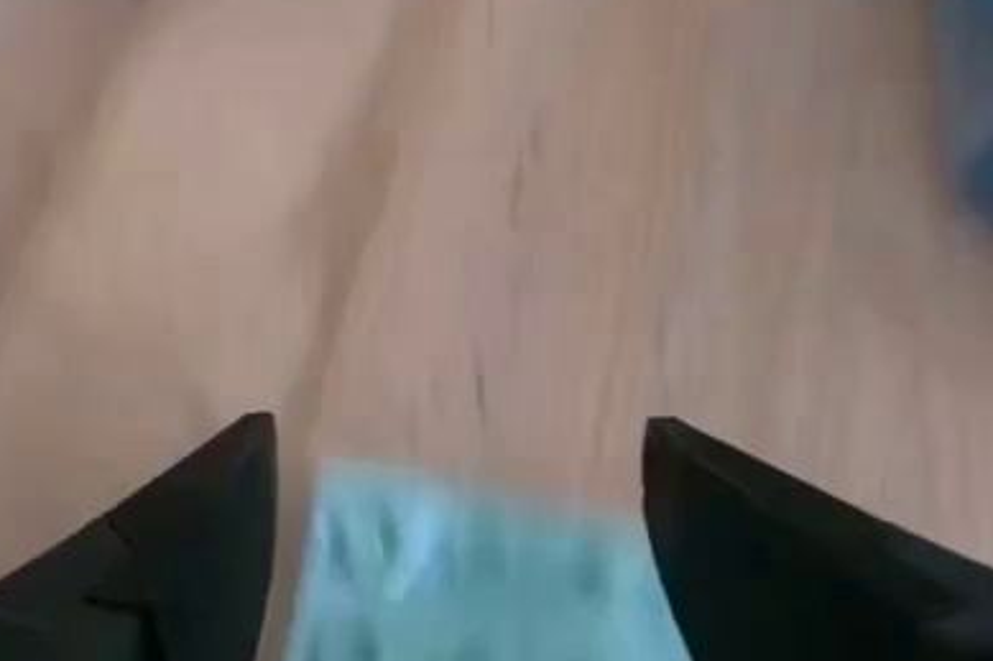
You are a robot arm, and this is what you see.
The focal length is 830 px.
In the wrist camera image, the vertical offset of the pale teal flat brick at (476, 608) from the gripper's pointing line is 0.025 meters down.
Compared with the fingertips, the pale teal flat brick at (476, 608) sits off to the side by 0.002 meters right.
